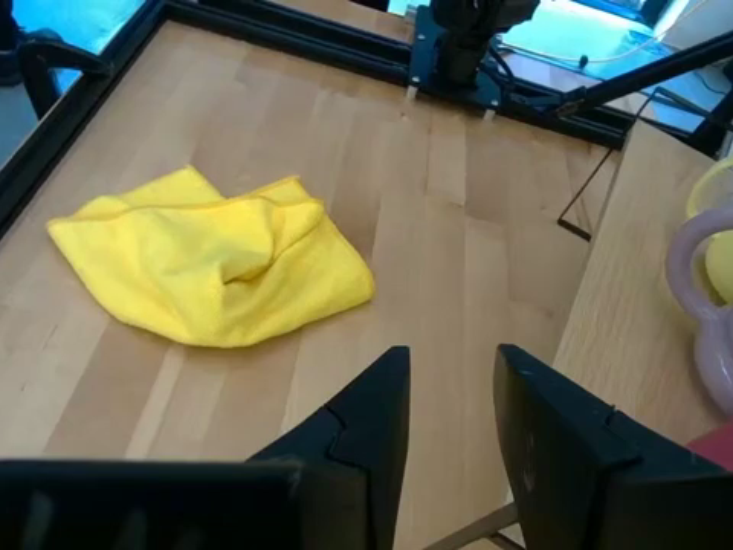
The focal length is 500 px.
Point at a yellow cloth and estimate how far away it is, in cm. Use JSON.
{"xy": [217, 269], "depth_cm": 35.0}
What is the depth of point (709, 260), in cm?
32.2
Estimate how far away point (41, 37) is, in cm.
46.6
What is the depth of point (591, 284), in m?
0.320
